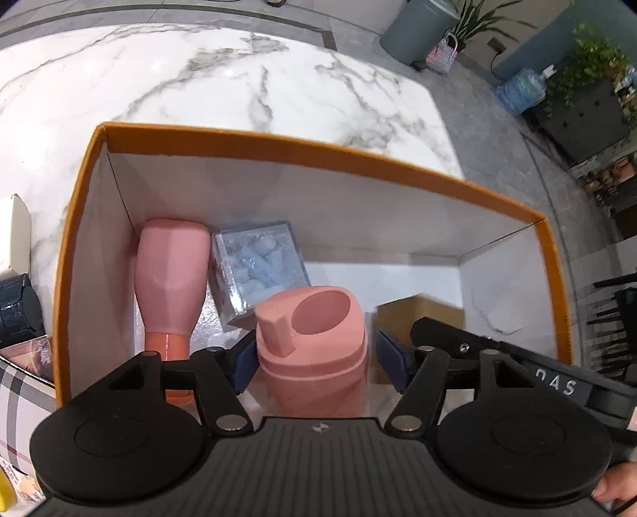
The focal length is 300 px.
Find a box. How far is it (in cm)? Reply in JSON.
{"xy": [319, 149], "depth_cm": 11.4}
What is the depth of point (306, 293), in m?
0.122
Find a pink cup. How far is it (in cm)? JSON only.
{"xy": [315, 350], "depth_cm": 11.1}
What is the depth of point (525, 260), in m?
0.216
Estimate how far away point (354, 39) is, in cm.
112.3
